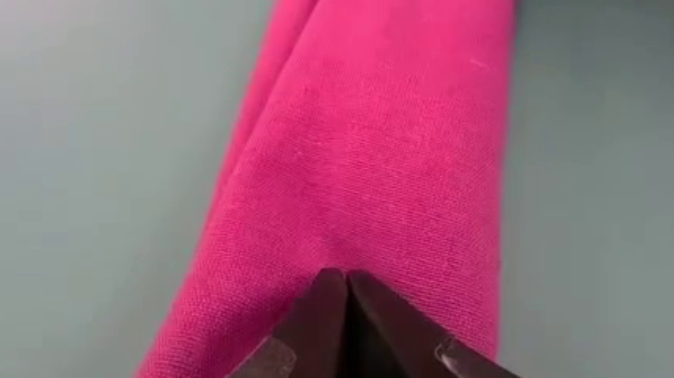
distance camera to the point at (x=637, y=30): 17 centimetres.
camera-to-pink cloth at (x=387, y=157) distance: 12 centimetres.
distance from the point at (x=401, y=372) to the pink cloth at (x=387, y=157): 6 centimetres.
